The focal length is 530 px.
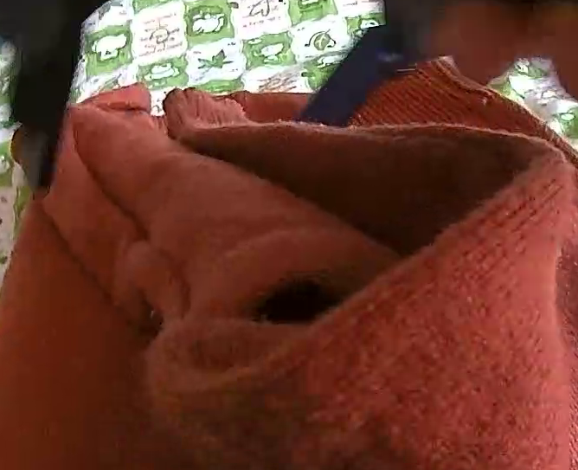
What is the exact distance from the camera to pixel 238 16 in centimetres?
36.3

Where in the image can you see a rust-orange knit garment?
(449, 339)

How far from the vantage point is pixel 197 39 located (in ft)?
1.18

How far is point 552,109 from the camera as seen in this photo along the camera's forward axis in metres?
0.27

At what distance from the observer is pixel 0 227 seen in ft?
0.97

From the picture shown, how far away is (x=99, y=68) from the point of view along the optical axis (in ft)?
1.19

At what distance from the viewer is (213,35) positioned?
1.180 feet
